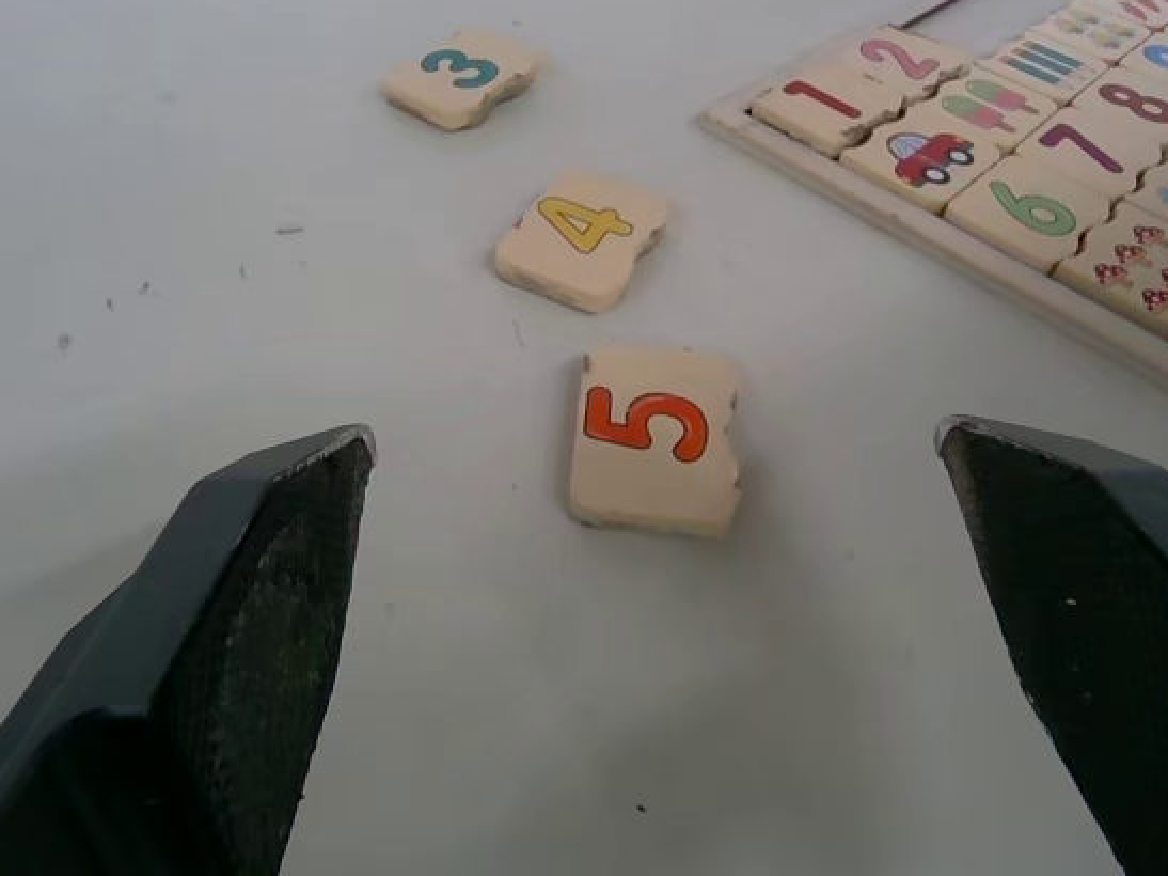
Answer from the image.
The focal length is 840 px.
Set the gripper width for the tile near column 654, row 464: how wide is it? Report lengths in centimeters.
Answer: 2.6 cm.
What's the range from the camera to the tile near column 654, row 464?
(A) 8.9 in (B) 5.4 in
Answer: (B)
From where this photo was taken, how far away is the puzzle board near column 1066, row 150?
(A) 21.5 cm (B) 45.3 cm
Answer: (A)
